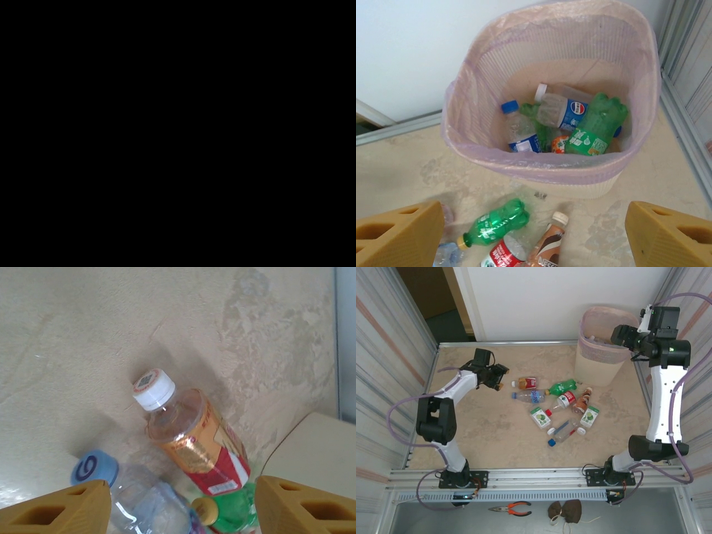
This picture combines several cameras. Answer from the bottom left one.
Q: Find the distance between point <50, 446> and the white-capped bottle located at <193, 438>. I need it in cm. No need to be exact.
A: roughly 10 cm
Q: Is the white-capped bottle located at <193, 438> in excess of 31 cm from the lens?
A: no
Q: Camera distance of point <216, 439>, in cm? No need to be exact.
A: 19 cm.
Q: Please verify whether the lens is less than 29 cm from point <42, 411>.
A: yes
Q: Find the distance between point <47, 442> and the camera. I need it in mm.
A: Point <47, 442> sits about 167 mm away.
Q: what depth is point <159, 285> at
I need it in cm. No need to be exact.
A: Roughly 17 cm.
